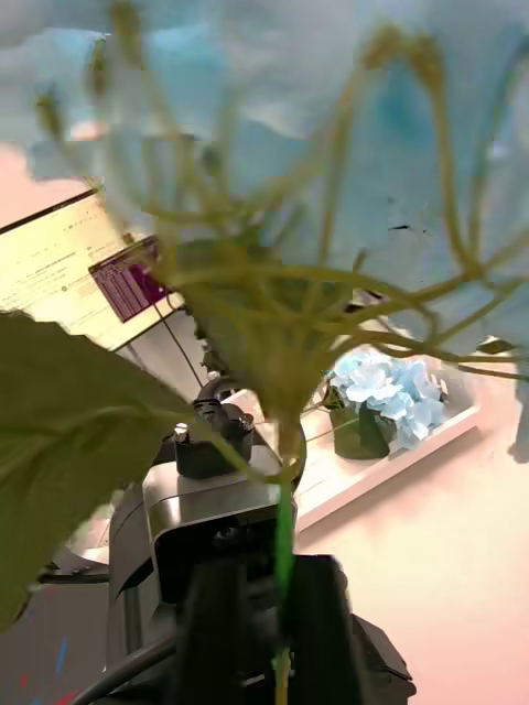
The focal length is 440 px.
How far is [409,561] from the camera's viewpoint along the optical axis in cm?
47.2

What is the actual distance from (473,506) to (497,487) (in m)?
0.04

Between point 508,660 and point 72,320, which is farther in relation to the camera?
point 72,320

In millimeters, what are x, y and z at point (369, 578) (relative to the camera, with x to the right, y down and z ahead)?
(123, 250, 477)

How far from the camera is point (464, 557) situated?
17.53 inches

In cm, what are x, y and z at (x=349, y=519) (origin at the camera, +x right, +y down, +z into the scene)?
(11.8, 21.6, 56.2)

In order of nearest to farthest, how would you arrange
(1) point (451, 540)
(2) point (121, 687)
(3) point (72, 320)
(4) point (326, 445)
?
1. (2) point (121, 687)
2. (1) point (451, 540)
3. (4) point (326, 445)
4. (3) point (72, 320)

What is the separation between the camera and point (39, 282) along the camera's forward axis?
5.737 feet

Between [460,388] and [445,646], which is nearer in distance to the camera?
[445,646]

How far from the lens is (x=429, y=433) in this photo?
573 millimetres

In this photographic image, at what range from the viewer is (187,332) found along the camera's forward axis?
2325 mm

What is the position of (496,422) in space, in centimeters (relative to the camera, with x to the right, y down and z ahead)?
(32.0, 9.2, 58.0)

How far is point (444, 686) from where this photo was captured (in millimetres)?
362

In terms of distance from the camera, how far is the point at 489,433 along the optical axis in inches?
22.42

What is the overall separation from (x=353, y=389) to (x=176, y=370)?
1.86 meters

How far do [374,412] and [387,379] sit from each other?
0.05 metres

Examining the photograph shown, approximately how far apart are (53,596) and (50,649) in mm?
301

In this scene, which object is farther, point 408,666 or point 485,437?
point 485,437

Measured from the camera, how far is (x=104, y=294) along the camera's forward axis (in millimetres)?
1886

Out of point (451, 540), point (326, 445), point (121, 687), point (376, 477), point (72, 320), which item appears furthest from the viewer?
point (72, 320)

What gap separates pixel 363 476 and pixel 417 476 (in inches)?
2.87

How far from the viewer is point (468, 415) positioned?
1.839ft

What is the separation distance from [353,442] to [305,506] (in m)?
0.12
